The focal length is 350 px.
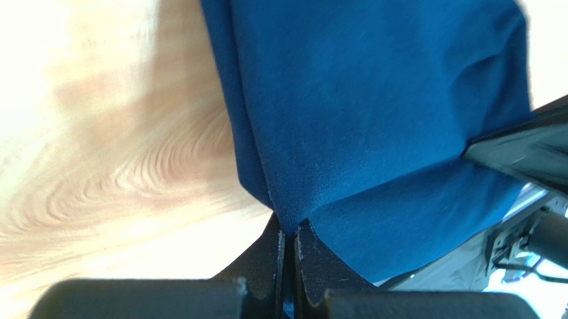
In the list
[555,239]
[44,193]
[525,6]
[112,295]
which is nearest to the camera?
[112,295]

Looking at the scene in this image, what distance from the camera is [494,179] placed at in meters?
0.23

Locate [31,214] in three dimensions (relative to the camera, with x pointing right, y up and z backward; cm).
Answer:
(-11.2, -2.5, -15.3)

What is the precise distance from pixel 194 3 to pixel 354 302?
0.524ft

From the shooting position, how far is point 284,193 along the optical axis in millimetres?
146

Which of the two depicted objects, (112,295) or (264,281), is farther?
(264,281)

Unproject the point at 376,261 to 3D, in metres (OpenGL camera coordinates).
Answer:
(0.054, -0.060, -0.199)

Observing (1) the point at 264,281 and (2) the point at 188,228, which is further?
(2) the point at 188,228

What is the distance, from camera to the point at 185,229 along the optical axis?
0.20 m

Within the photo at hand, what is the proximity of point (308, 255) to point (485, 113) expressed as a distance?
18.1 centimetres

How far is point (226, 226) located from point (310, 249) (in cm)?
12.2

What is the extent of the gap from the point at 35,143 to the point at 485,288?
52.4cm

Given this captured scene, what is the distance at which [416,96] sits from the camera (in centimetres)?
19.9

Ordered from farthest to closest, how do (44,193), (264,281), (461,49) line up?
(461,49), (44,193), (264,281)

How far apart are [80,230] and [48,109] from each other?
0.195 ft

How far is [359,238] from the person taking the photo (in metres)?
0.19

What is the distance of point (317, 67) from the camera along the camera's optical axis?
17.5 centimetres

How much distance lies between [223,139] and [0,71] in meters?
0.10

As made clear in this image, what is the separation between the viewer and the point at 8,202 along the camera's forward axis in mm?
147

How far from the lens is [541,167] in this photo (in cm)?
20.0

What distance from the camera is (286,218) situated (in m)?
0.13

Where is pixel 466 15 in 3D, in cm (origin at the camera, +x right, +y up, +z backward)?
(11.6, 9.2, -21.8)
